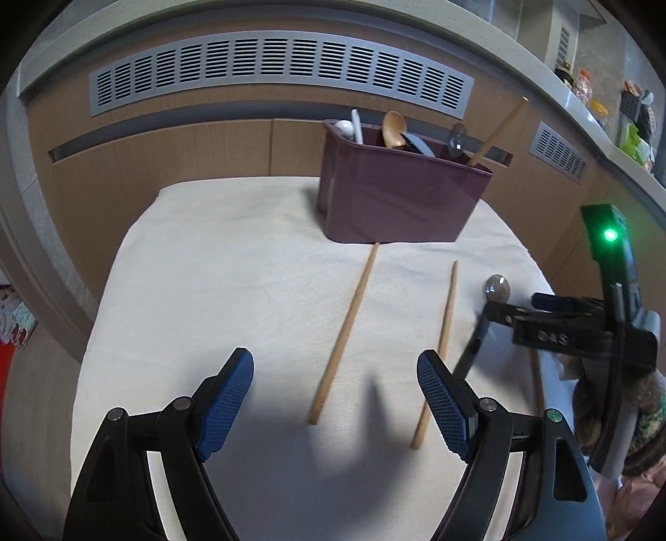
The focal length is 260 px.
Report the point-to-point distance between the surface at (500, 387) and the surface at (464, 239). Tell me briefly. From the surface at (500, 387) to the surface at (464, 239) it is 0.206m.
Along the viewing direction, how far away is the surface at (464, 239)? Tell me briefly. Relative to the camera, the surface at (464, 239) sits at a depth of 0.313m.
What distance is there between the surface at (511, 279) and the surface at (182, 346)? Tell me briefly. The surface at (182, 346) lies at a distance from the surface at (511, 279) of about 0.355m.
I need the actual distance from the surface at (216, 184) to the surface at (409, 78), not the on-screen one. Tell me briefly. The Euclidean distance from the surface at (216, 184) to the surface at (409, 78) measures 0.316m.
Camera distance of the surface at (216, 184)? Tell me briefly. The camera is separated from the surface at (216, 184) by 0.320m.
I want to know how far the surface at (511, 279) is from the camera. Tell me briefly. The estimated depth of the surface at (511, 279) from the camera is 0.266m.
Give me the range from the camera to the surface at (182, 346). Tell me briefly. The range from the camera to the surface at (182, 346) is 0.160m.
